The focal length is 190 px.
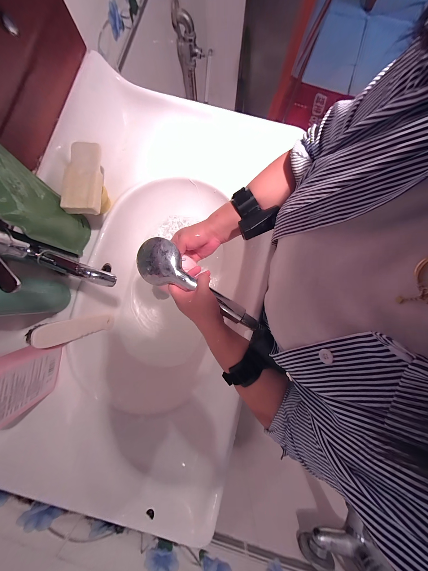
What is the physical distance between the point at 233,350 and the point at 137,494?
324 millimetres

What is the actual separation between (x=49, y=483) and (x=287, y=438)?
419 millimetres

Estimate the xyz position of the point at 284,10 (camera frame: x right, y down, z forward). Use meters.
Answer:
(0.369, -1.443, 0.992)

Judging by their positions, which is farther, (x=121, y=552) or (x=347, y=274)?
(x=121, y=552)

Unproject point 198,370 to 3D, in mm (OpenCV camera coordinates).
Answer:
(-34, 192, 426)

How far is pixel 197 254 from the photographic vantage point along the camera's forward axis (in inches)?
15.30

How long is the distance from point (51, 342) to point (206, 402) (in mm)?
304

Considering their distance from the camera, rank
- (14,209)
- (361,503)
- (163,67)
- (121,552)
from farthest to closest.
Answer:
1. (163,67)
2. (121,552)
3. (14,209)
4. (361,503)

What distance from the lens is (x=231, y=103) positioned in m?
1.26

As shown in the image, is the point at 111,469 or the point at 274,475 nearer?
the point at 111,469

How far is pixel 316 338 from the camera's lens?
176 millimetres

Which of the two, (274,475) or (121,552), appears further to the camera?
(274,475)

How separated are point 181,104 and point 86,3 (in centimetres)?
136.1

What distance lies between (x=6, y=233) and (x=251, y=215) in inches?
13.52

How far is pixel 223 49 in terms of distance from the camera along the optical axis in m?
1.01

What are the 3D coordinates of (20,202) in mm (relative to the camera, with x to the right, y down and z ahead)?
(-267, -114, 261)

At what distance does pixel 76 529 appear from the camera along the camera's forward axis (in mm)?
302

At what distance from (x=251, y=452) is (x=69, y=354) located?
1.958ft

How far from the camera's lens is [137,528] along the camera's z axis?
31.5 centimetres

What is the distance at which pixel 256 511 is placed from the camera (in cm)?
43.3

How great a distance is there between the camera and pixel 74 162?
1.153 feet

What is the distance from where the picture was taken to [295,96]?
55.11 inches

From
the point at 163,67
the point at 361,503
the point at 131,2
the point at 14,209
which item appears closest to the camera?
the point at 361,503
